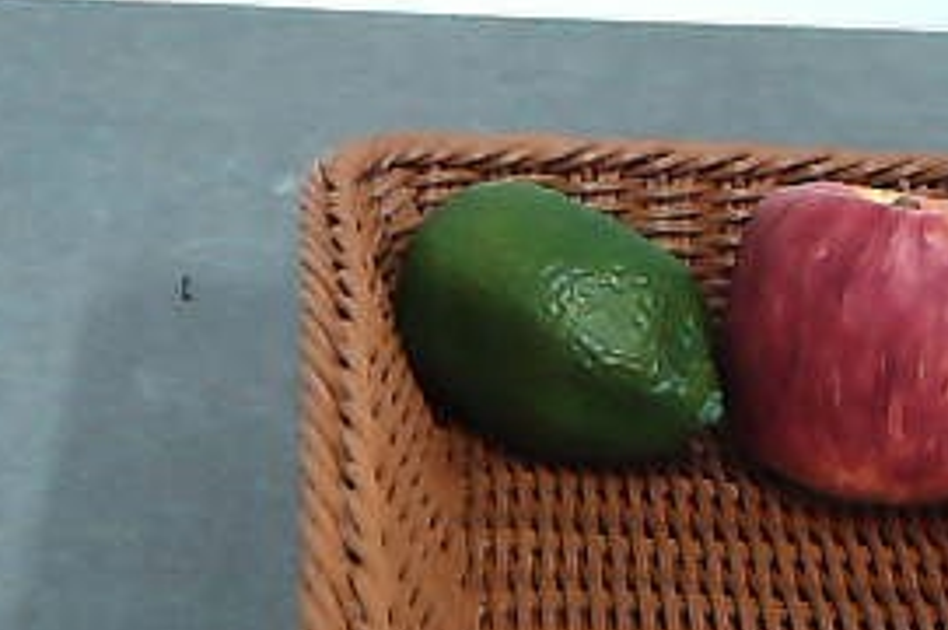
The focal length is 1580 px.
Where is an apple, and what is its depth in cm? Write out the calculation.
Position in the image: (890, 327)
Opposite edges: (876, 502), (904, 195)
Apparent size = √((904 - 876)² + (502 - 195)²) = 308 px
True size ≈ 6.6 cm
Distance = focal length · true size / apparent size = 1580 · 6.6 / 308 = 33.9 cm
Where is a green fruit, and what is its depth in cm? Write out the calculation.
Position in the image: (557, 330)
Opposite edges: (408, 256), (718, 410)
Apparent size = √((718 - 408)² + (410 - 256)²) = 346 px
True size ≈ 8.1 cm
Distance = focal length · true size / apparent size = 1580 · 8.1 / 346 = 37.0 cm
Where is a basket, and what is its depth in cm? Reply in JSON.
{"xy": [477, 582], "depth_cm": 33.8}
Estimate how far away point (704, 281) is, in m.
0.398
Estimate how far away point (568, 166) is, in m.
0.404
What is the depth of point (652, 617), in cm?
33.2
